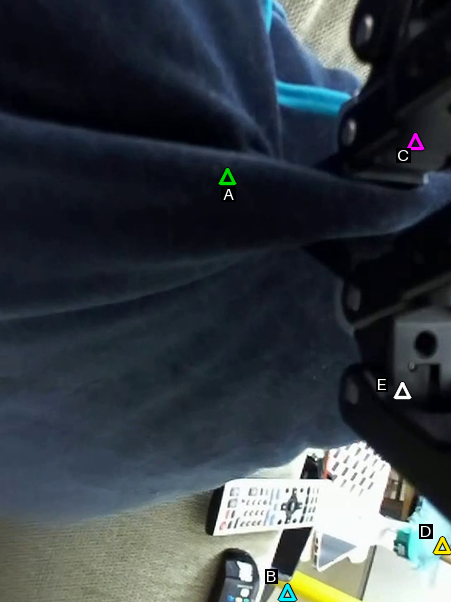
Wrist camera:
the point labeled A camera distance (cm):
13
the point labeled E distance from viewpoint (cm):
11
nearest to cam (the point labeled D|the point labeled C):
point labeled C
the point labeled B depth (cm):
196
